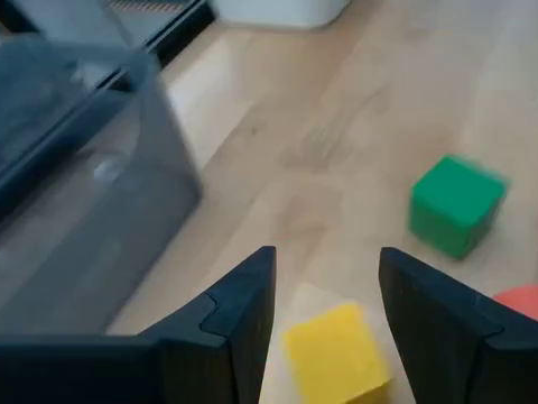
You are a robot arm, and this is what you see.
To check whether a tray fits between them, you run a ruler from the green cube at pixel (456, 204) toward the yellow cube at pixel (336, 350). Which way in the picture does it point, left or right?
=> Left
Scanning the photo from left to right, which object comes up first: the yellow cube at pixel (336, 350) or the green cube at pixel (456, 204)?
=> The yellow cube
